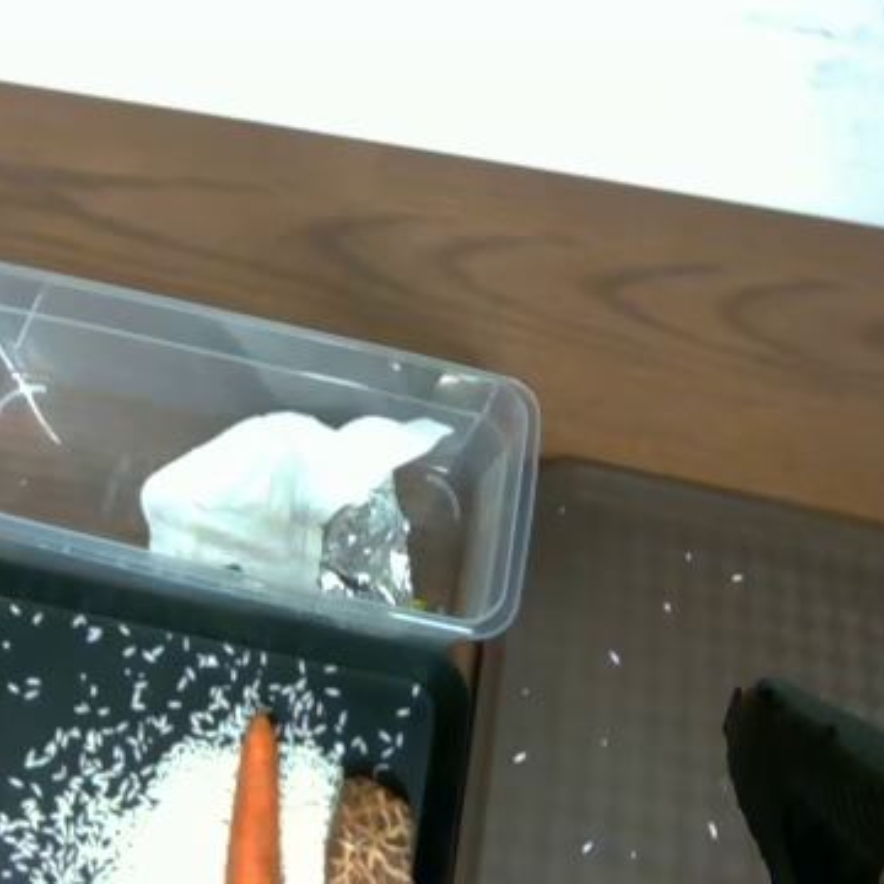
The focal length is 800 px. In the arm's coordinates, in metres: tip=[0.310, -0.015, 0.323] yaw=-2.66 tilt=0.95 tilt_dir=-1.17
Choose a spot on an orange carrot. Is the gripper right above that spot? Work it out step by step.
Orange carrot: at (254, 826)
Spot straight below the gripper: (279, 826)
Error right in the image: about -0.013 m
Error up in the image: about 0.000 m
Image right, in the arm's axes = (cos(yaw), sin(yaw)) = (cos(-2.66), sin(-2.66)) = (-0.886, -0.463)
Image up, in the arm's axes = (-sin(yaw), cos(yaw)) = (0.463, -0.886)
Move = error right * image right + error up * image up = -0.013 * (-0.886, -0.463) + 0.000 * (0.463, -0.886) = (0.012, 0.006) m
New position = tip + move = (0.310, -0.015) + (0.012, 0.006) = (0.322, -0.009) m
Length of the move = sqrt(0.012^2 + 0.006^2) = 0.013 m
Lined up (within 0.02 m)? 0.013 < 0.02, so yes
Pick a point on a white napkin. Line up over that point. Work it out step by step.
White napkin: at (241, 502)
Spot straight below the gripper: (279, 826)
Error right in the image: about -0.029 m
Error up in the image: about 0.156 m
Image right, in the arm's axes = (cos(yaw), sin(yaw)) = (cos(-2.66), sin(-2.66)) = (-0.886, -0.463)
Image up, in the arm's axes = (-sin(yaw), cos(yaw)) = (0.463, -0.886)
Move = error right * image right + error up * image up = -0.029 * (-0.886, -0.463) + 0.156 * (0.463, -0.886) = (0.098, -0.125) m
New position = tip + move = (0.310, -0.015) + (0.098, -0.125) = (0.408, -0.140) m
Length of the move = sqrt(0.098^2 + (-0.125)^2) = 0.159 m
Lined up already (within 0.02 m)? 0.159 >= 0.02, so no
